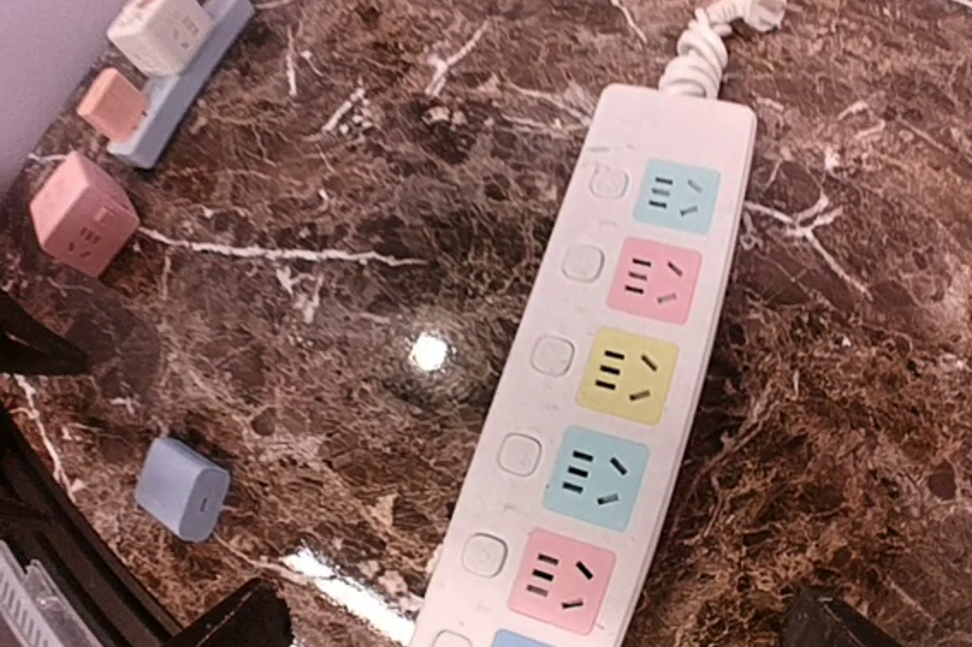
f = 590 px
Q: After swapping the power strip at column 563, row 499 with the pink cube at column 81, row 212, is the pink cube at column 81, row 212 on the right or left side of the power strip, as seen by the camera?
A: Right
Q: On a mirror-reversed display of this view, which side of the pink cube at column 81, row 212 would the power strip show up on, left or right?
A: Left
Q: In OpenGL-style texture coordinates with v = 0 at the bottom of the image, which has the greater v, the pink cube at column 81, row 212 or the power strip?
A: The pink cube
